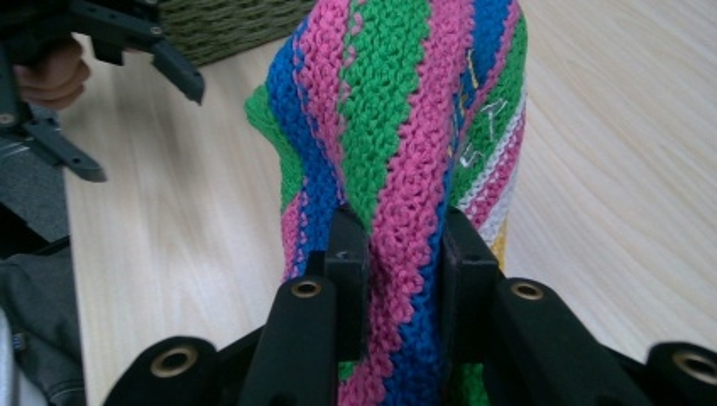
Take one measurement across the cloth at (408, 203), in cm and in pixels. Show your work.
True span: about 7.4 cm
Opposite edges: (281, 203), (508, 203)
Span in the image = 508 - 281 = 227 px
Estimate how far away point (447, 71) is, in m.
0.09
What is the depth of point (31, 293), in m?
0.35
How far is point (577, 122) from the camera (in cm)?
28.3
